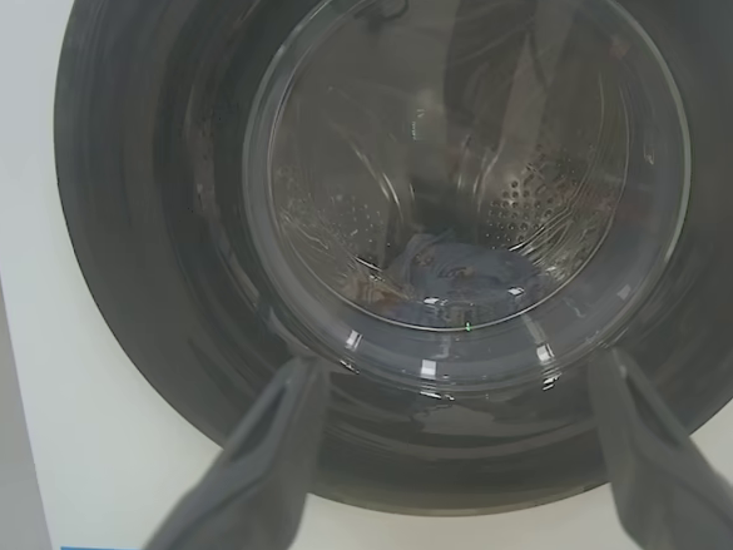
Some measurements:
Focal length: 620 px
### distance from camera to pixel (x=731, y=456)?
0.481 meters.

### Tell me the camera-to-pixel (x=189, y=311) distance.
The camera is 0.404 meters from pixel (x=189, y=311).

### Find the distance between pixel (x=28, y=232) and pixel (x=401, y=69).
That's roughly 0.248 meters.

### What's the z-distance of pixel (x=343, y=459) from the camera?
Around 0.430 meters.

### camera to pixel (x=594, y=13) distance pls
0.336 meters from the camera.

